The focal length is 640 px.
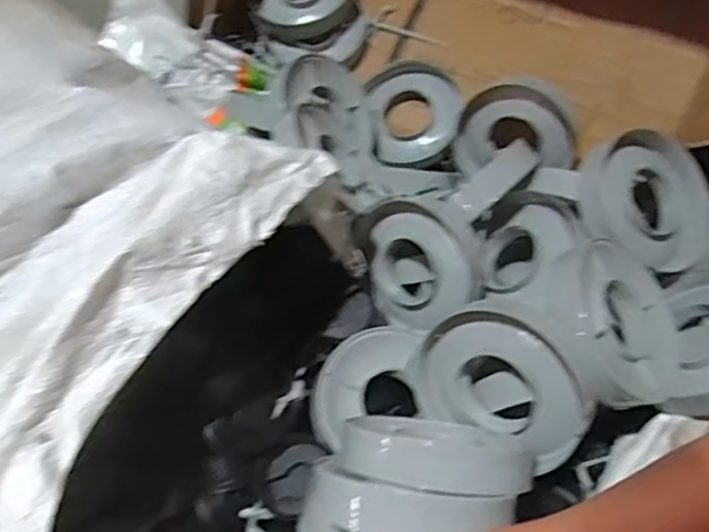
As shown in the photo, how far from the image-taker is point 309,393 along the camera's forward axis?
63.4cm

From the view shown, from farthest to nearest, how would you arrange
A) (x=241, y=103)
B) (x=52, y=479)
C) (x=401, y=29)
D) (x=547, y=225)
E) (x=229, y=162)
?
(x=401, y=29)
(x=241, y=103)
(x=547, y=225)
(x=229, y=162)
(x=52, y=479)

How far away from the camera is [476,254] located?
2.216 feet

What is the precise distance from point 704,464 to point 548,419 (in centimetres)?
27.9

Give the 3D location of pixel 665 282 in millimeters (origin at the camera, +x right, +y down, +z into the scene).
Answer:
(324, 17, 669)

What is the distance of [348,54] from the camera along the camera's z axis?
0.978 metres

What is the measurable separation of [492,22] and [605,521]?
2.610ft

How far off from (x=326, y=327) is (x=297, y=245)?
0.092 metres

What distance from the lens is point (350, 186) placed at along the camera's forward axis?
29.85 inches

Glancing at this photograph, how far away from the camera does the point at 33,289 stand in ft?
1.609

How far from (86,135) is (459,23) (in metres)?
0.588

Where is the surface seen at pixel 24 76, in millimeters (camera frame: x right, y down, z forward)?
(-321, -185, 623)

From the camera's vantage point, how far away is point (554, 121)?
0.800 metres

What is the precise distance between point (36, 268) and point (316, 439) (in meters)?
0.288

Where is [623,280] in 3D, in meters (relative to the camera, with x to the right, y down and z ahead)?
(0.261, 0.014, 0.622)

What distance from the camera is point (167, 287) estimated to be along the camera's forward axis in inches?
18.84

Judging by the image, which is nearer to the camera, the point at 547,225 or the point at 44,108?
the point at 44,108

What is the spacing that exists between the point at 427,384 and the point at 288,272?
0.181 m

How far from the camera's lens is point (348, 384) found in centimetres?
61.9

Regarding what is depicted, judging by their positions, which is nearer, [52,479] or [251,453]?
[52,479]

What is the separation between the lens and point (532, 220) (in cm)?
71.7

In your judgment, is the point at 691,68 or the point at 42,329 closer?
the point at 42,329

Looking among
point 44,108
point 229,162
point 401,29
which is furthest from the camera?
point 401,29
